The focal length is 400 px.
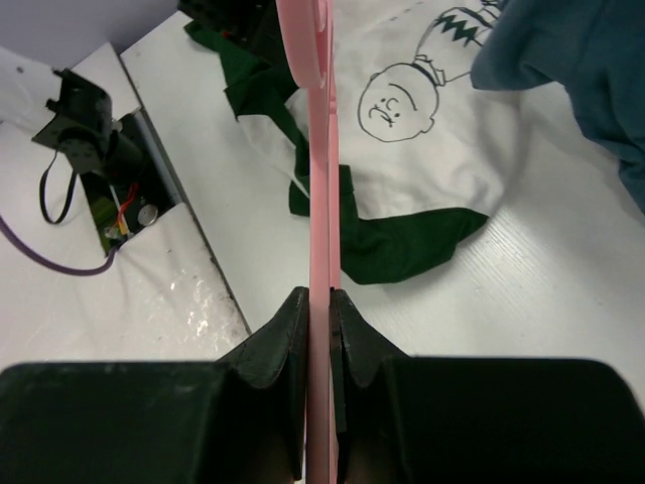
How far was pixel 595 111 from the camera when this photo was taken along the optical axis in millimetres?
321

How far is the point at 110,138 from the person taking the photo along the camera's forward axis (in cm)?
48.0

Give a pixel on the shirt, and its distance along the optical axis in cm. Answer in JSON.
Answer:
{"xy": [423, 131], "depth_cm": 41.9}

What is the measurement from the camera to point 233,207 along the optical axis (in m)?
0.488

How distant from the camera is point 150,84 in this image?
24.30 inches

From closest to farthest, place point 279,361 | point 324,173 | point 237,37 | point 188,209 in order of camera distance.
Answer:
point 279,361
point 324,173
point 237,37
point 188,209

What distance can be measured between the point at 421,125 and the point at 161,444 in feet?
1.424

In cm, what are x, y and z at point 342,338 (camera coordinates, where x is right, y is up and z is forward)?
(0.6, -2.3, 9.5)

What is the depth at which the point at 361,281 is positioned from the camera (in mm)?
365

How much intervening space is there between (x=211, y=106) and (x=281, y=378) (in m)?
0.555

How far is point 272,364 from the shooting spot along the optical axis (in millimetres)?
78

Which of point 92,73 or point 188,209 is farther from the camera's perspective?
point 92,73

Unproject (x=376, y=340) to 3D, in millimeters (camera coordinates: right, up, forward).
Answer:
(13, -23, 93)

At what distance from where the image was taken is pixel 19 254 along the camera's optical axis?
0.579 metres

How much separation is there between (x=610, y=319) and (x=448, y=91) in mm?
262

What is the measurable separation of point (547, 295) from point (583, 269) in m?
0.039

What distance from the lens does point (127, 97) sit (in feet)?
2.019

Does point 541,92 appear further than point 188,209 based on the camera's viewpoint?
No

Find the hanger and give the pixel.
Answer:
(320, 151)
